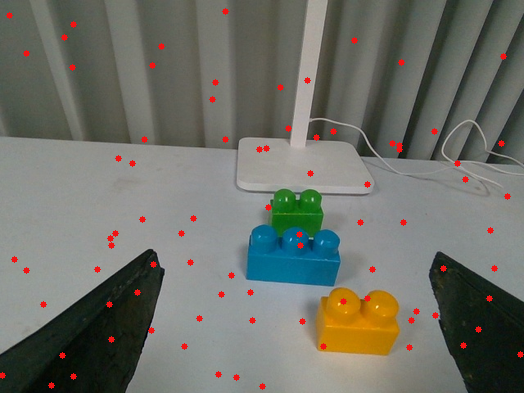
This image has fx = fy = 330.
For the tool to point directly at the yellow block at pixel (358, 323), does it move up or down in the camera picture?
down
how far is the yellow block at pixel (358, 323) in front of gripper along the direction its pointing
approx. 10.3 centimeters
